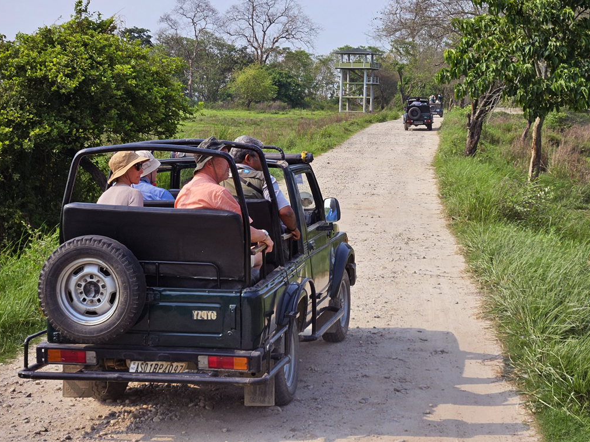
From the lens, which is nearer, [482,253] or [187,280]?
[187,280]

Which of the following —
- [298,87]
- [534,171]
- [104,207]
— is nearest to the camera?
[104,207]

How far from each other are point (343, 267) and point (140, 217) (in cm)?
262

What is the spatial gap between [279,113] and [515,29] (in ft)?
165

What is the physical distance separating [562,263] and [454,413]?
3811 mm

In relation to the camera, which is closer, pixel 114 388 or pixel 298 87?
pixel 114 388

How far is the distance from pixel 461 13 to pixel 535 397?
52.0ft

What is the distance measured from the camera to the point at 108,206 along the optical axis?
3.99 meters

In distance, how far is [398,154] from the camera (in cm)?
2497

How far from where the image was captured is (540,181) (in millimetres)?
17333

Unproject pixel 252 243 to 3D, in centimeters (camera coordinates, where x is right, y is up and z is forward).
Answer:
(-28, -15, 433)

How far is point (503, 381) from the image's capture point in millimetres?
5430

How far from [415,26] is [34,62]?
1392 cm

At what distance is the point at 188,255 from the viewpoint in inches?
158

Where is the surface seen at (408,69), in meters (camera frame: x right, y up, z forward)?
(10.41, 13.98, 59.74)

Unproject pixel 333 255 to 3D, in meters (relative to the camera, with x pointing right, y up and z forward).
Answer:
(0.37, -0.33, 6.22)

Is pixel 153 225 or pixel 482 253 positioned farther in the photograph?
pixel 482 253

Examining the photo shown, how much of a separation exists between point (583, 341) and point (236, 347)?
3.32 meters

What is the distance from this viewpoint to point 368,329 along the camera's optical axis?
6821 mm

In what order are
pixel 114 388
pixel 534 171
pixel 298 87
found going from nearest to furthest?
1. pixel 114 388
2. pixel 534 171
3. pixel 298 87

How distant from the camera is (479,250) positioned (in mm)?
9801

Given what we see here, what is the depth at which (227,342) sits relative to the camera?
391 cm

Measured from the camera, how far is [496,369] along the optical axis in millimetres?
5688
